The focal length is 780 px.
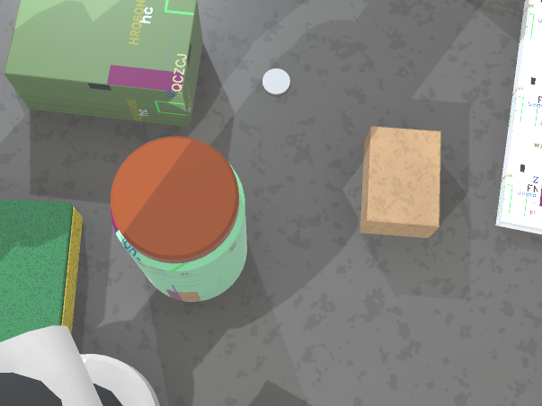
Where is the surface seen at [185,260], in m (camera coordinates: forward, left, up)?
(0.433, 0.048, -0.032)

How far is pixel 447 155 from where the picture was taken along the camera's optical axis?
60.0 cm

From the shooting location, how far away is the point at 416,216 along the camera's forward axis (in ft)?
1.795

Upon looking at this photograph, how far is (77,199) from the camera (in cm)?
58.5

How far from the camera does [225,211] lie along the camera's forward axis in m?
0.434

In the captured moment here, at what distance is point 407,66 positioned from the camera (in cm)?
62.0

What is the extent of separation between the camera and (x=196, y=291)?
0.518 metres

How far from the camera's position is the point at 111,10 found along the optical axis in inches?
21.88

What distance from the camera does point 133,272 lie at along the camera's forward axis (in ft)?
1.872

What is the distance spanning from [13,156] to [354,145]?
264 millimetres

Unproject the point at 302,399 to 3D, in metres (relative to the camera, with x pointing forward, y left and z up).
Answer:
(0.549, -0.022, -0.139)

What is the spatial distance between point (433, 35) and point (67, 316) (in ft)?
1.175

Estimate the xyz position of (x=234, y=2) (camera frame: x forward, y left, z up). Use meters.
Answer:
(0.633, 0.030, 0.164)

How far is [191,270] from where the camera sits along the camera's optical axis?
0.448 m

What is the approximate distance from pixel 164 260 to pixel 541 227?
292 mm
